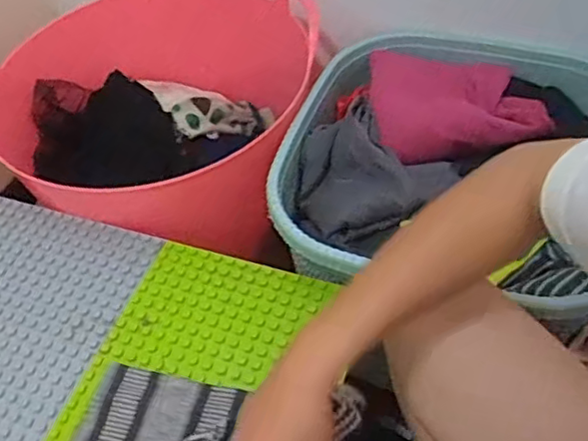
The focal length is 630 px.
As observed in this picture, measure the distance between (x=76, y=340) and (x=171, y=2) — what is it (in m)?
0.532

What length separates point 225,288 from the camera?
688 mm

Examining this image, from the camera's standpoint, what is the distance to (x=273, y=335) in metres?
0.651

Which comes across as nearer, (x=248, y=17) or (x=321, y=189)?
(x=321, y=189)

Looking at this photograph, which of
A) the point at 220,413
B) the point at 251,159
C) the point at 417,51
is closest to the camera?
the point at 220,413

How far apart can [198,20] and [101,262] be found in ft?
1.407

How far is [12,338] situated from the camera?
2.206 ft

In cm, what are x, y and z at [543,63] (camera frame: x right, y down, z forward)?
(31.8, -20.1, 80.8)

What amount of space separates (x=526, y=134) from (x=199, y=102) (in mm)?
474

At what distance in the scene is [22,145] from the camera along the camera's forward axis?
1070mm

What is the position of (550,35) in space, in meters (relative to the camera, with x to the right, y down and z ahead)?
(0.317, -0.229, 0.784)

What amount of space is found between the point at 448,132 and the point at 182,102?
41.5cm

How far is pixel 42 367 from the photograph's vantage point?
0.649 m

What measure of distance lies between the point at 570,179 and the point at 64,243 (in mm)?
575

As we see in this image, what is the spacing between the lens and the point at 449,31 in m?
0.844

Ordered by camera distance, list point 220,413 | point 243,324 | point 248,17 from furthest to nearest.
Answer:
1. point 248,17
2. point 243,324
3. point 220,413

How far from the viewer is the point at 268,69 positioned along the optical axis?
3.360ft

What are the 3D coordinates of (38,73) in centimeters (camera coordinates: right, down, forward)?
(-40.7, -23.5, 100.5)

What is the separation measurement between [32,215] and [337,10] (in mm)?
475

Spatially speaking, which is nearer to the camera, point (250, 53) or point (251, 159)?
point (251, 159)

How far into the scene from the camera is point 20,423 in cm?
61.5

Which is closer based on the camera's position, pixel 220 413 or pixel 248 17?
pixel 220 413

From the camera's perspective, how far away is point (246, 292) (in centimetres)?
68.5
